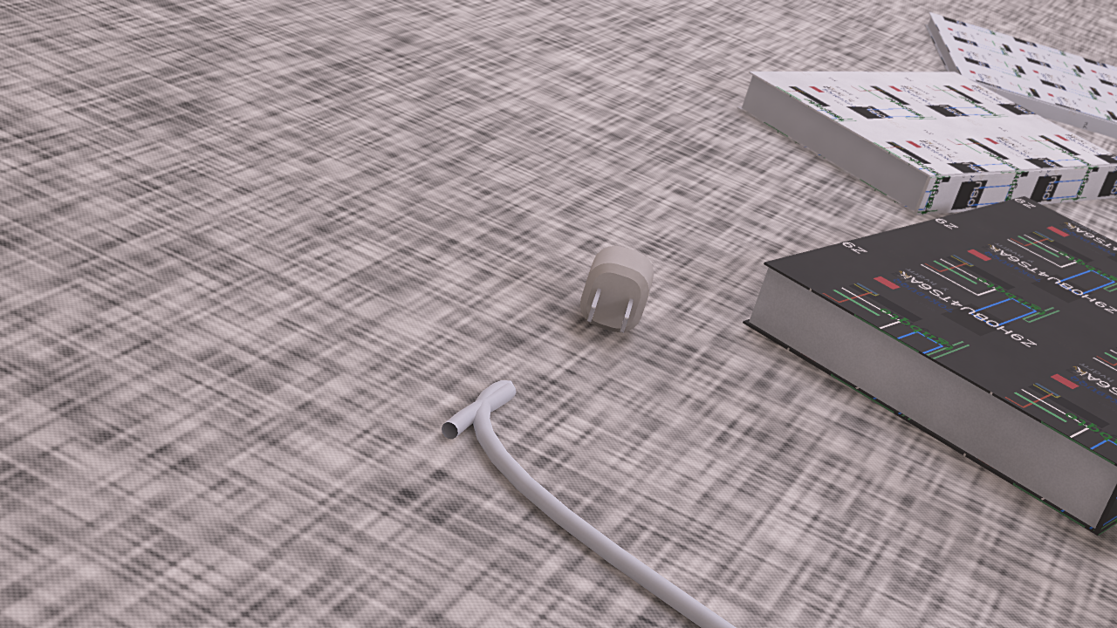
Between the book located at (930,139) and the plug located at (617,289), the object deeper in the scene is the book.
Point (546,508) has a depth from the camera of 20.8 inches.
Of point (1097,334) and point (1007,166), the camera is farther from point (1007,166).
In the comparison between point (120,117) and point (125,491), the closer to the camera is point (125,491).
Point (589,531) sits 20.4 inches from the camera.
